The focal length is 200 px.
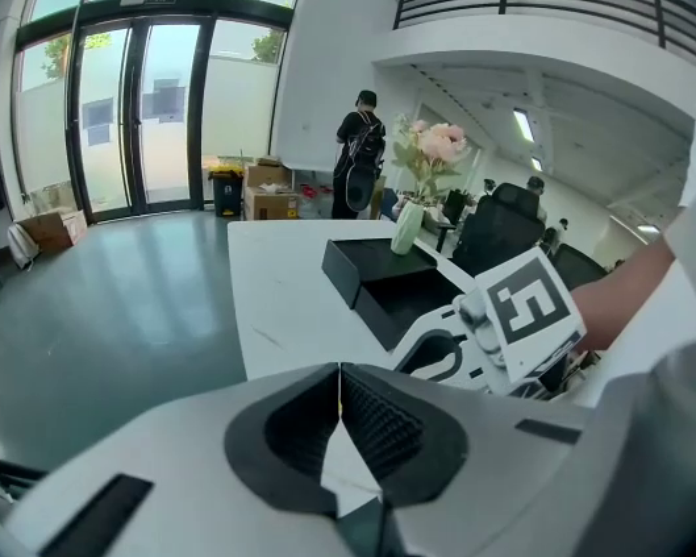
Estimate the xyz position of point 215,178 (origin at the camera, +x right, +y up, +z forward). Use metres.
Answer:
(-1.566, 1.170, 1.893)

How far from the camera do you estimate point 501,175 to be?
3775 mm

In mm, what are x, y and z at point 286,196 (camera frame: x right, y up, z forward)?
(-641, 848, 1901)

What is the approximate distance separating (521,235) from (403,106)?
303.4cm

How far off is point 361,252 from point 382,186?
130.28 inches

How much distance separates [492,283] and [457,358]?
78 millimetres

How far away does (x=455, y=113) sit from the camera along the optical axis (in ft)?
10.486

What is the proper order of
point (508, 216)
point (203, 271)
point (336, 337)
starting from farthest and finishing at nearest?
point (203, 271)
point (508, 216)
point (336, 337)

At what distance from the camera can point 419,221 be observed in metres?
0.438

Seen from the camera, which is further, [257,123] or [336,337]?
[257,123]

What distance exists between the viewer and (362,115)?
5.096ft

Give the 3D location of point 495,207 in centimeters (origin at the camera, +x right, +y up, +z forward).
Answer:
(108.8, 50.6, 122.0)

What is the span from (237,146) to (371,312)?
289.7 cm

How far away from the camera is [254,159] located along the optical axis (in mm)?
2301

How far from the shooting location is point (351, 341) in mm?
328

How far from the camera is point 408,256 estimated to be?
1.584ft

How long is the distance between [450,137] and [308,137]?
257.5 centimetres

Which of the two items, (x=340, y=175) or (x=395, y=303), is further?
(x=340, y=175)

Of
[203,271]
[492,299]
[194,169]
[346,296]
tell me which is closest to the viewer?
[492,299]

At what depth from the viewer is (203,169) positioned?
1.990m

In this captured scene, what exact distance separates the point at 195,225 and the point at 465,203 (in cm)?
529.7

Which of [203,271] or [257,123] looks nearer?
[203,271]

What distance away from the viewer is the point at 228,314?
119.8 centimetres
